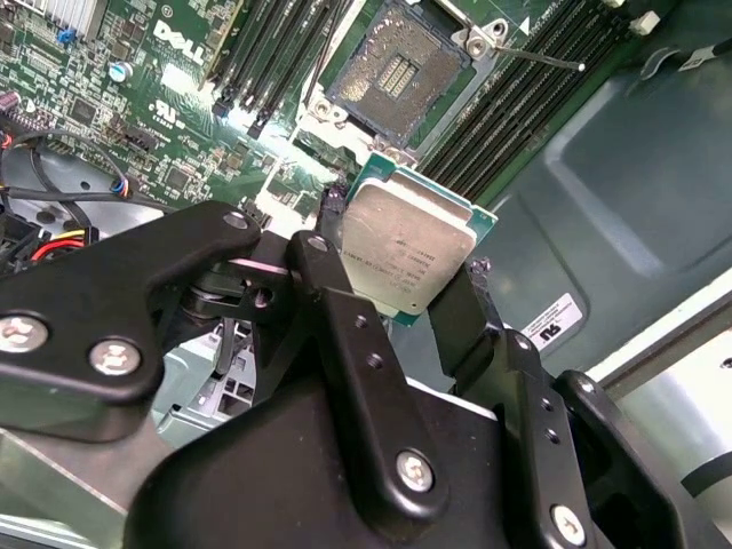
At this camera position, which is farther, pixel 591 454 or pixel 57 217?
pixel 57 217

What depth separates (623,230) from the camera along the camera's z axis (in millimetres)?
182

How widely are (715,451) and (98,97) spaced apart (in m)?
0.448

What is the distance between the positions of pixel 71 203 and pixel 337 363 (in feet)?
0.842

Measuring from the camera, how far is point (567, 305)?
0.611ft

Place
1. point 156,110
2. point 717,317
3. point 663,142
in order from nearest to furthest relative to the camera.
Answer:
point 717,317 → point 663,142 → point 156,110

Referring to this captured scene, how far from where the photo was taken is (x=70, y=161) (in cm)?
27.5

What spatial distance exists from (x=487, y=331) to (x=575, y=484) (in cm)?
5.6

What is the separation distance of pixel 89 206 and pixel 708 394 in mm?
455

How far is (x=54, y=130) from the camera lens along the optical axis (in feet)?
0.799

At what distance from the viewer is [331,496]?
62mm

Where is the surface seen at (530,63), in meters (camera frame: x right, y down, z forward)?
(0.085, -0.107, 0.231)

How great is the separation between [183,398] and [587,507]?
9.21 inches

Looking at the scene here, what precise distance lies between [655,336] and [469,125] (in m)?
0.152

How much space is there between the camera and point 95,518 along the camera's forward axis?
0.185 feet

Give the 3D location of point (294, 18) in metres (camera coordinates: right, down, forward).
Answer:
(-0.034, -0.123, 0.219)

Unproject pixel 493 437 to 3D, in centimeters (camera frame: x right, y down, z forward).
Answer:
(2.6, 3.3, 8.9)

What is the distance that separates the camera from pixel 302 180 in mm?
270

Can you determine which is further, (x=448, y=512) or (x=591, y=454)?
(x=591, y=454)

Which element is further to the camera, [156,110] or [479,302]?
[156,110]

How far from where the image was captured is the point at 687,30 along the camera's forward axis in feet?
0.673

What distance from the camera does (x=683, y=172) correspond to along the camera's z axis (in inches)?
6.81

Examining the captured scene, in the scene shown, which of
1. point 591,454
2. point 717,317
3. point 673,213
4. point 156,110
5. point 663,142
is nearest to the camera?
point 591,454
